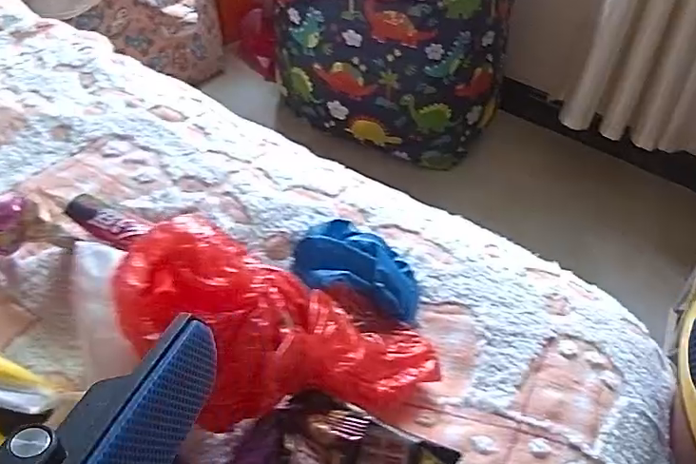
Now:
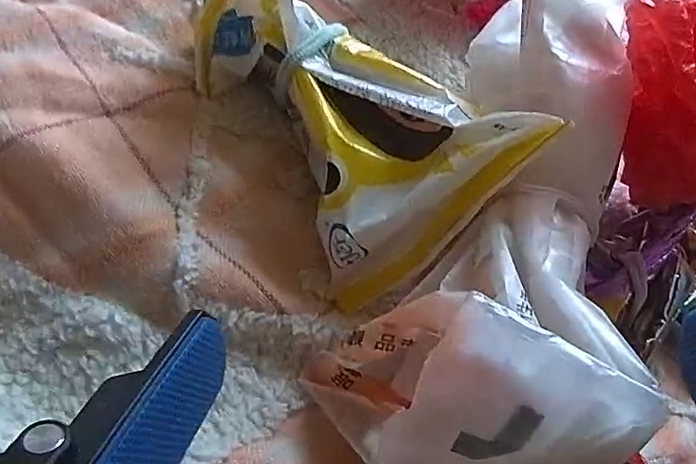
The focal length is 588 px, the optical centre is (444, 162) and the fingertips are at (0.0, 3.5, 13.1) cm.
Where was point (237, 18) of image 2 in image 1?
out of view
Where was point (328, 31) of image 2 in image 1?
out of view
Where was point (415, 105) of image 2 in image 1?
[12, 402]
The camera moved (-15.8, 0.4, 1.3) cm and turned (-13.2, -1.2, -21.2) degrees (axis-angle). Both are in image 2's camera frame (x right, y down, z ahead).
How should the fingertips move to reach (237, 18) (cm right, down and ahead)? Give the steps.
In image 1: out of view, so can't triangulate
Estimated depth ≈ 15.6 cm
Right of the camera ≈ -5.9 cm
Down from the camera ≈ -4.1 cm
From the fingertips = (right, down, depth) − fingertips = (-5.9, -4.1, 15.6) − (0.0, 3.5, 13.1) = (-5.9, -7.6, 2.5) cm
Between the fingers? no
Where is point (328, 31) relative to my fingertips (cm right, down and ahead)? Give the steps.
In image 1: out of view, so can't triangulate
Estimated depth ≈ 16.0 cm
Right of the camera = (x − centre x) × depth / focal length = (328 − 444) × 16.0 / 588 = -3.2 cm
Down from the camera = (y − centre y) × depth / focal length = (31 − 162) × 16.0 / 588 = -3.6 cm
From the fingertips = (right, down, depth) − fingertips = (-3.2, -3.6, 16.0) − (0.0, 3.5, 13.1) = (-3.2, -7.1, 2.9) cm
Between the fingers? no
